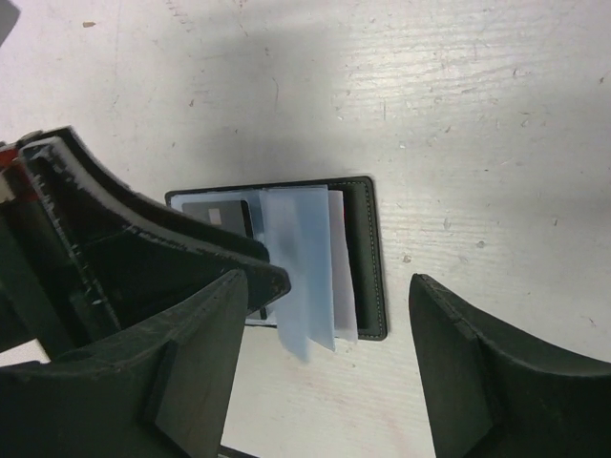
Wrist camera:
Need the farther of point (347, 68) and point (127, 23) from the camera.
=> Point (127, 23) is the farther one.
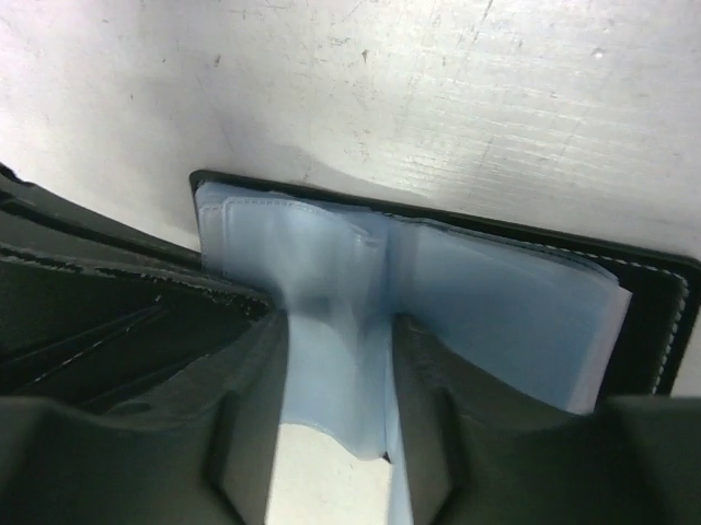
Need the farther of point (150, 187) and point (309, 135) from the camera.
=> Point (150, 187) is the farther one.
